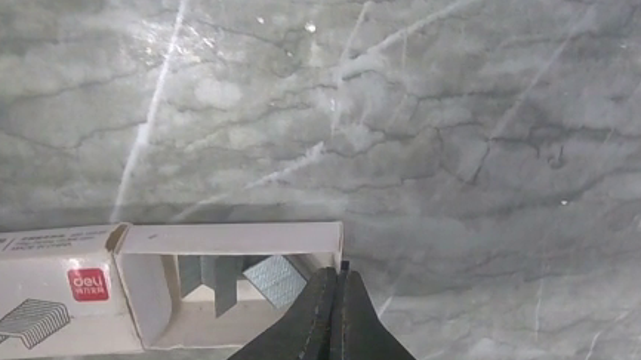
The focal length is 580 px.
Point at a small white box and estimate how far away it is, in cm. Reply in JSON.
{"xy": [92, 288], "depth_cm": 13.6}
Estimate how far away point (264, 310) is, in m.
0.157
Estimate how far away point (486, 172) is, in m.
0.143
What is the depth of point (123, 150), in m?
0.136
